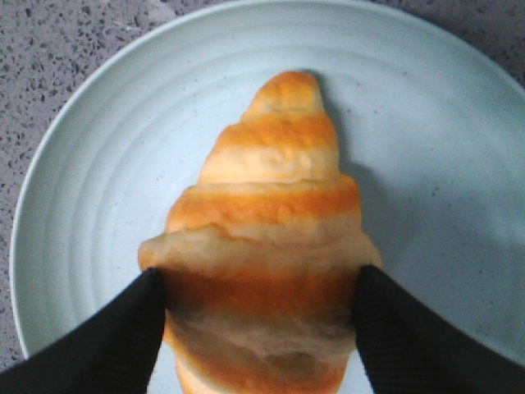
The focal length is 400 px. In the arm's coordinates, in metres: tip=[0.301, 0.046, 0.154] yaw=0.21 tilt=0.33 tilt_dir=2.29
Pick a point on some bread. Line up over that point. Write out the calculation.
Bread: pixel (261, 249)
Going straight down, the gripper lands at: (268, 297)
Gap right in the picture ≈ -0.001 m
Gap up in the picture ≈ 0.016 m
Picture right, in the arm's axes = (cos(yaw), sin(yaw)) = (cos(0.21), sin(0.21)) = (0.978, 0.208)
Picture up, in the arm's axes = (-sin(yaw), cos(yaw)) = (-0.208, 0.978)
Move = gap right × picture right + gap up × picture up = -0.001 × (0.978, 0.208) + 0.016 × (-0.208, 0.978) = (-0.004, 0.015) m
New position = tip + move = (0.301, 0.046) + (-0.004, 0.015) = (0.297, 0.061) m
Distance to move = √((-0.004)² + 0.015²) = 0.016 m
Lined up already (within 0.02 m)? 0.016 < 0.02, so yes
